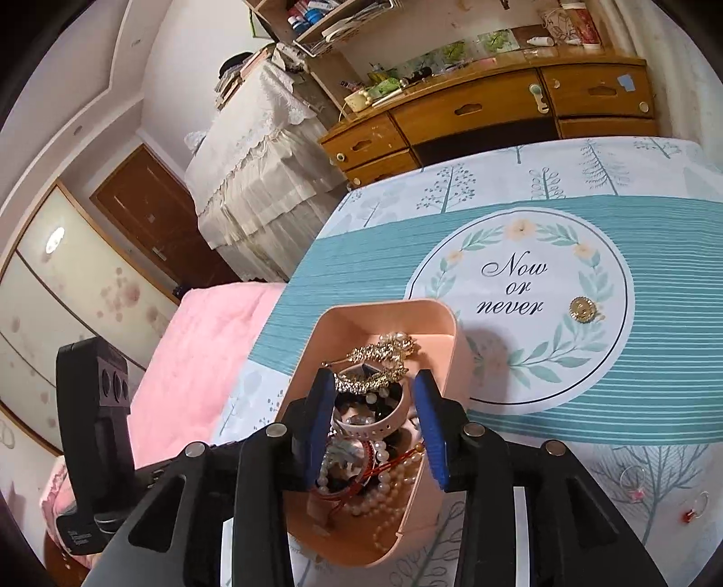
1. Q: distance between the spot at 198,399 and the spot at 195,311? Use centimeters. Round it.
70
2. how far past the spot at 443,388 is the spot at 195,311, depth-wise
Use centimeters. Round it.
105
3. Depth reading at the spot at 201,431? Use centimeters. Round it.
58
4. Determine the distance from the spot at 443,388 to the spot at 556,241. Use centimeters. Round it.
17
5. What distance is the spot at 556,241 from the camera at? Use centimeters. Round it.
20
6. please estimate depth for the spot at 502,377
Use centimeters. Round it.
17
